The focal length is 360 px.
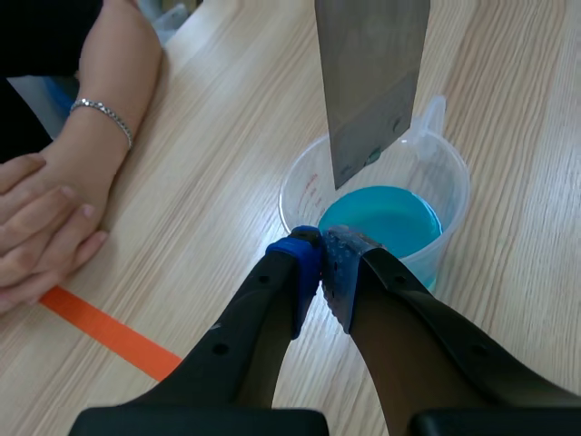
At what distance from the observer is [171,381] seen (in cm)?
5.9

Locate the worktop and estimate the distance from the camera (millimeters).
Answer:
(210, 136), 368 millimeters

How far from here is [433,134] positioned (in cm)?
18.2

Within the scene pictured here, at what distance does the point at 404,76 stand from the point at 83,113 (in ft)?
1.109

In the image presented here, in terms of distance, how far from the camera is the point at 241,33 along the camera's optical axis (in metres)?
0.458

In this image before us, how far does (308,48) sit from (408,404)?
0.400 meters

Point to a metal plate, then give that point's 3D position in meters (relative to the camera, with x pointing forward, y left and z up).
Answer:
(372,82), at (0.116, -0.026, 0.047)

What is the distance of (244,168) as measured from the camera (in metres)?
0.331

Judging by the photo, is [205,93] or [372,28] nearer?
[372,28]

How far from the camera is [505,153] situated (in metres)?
0.265

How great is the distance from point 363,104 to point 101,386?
265 millimetres

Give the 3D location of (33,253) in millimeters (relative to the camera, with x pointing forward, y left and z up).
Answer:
(270, 199, -22)

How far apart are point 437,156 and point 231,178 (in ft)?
0.633

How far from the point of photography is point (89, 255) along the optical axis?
1.045 feet

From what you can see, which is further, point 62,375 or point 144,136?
point 144,136

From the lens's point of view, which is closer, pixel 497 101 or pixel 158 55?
pixel 497 101

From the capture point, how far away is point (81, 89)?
14.78 inches

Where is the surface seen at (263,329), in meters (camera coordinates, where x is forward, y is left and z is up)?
(0.074, 0.006, -0.022)

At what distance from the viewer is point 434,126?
0.957ft
